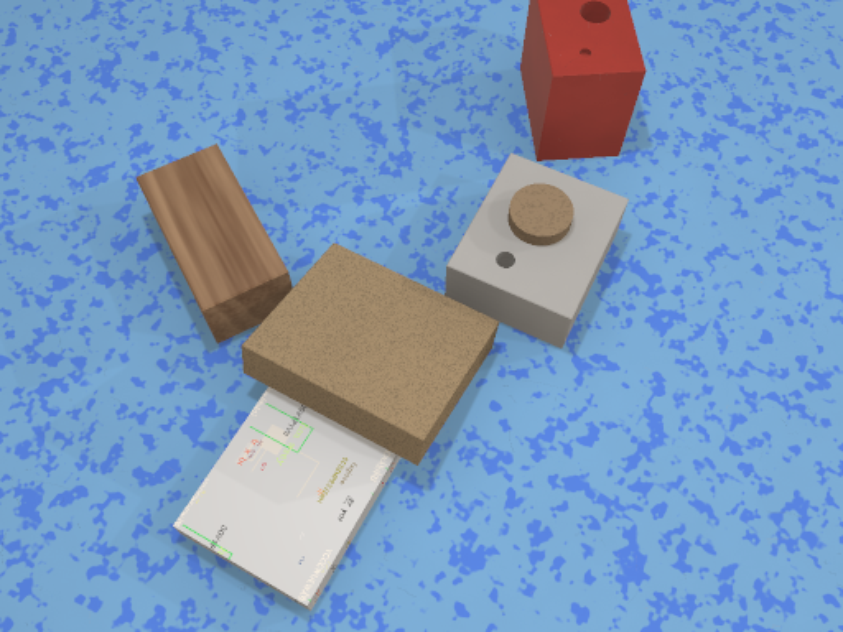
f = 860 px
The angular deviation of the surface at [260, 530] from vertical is 90 degrees.
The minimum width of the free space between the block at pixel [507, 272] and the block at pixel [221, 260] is 8 cm.
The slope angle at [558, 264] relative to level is 0 degrees.
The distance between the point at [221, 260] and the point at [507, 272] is 15 cm.
